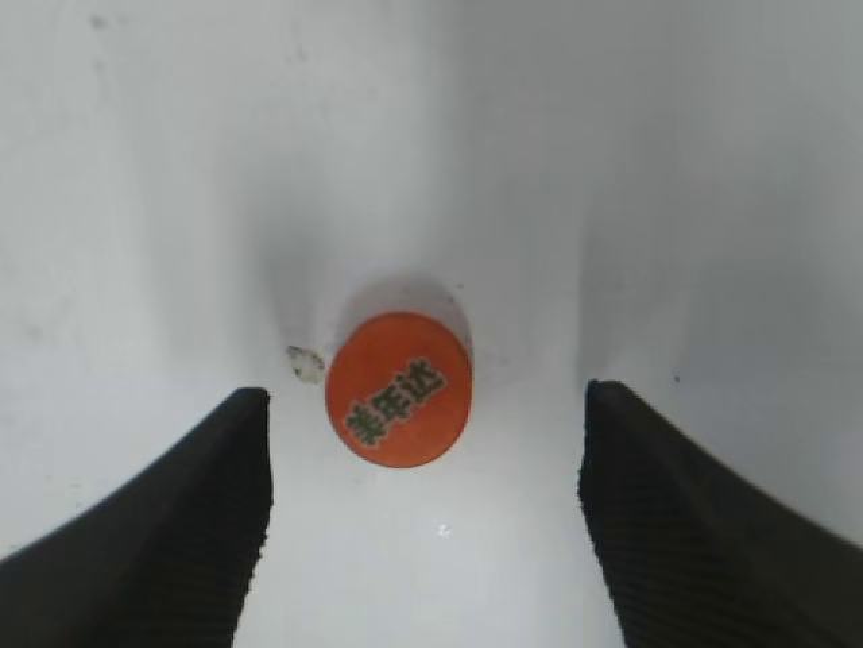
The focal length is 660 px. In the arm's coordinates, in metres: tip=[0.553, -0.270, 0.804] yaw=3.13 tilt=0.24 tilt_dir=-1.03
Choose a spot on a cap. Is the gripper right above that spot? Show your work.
Cap: at (401, 389)
Spot straight below the gripper: (431, 425)
Error right in the picture ≈ -0.006 m
Error up in the picture ≈ 0.008 m
Picture right, in the arm's axes = (cos(yaw), sin(yaw)) = (cos(3.13), sin(3.13)) = (-1.000, 0.012)
Picture up, in the arm's axes = (-sin(yaw), cos(yaw)) = (-0.012, -1.000)
Move = error right * picture right + error up * picture up = -0.006 * (-1.000, 0.012) + 0.008 * (-0.012, -1.000) = (0.006, -0.008) m
New position = tip + move = (0.553, -0.270) + (0.006, -0.008) = (0.559, -0.278) m
Length of the move = sqrt(0.006^2 + (-0.008)^2) = 0.010 m
Lined up (within 0.02 m)? 0.010 < 0.02, so yes
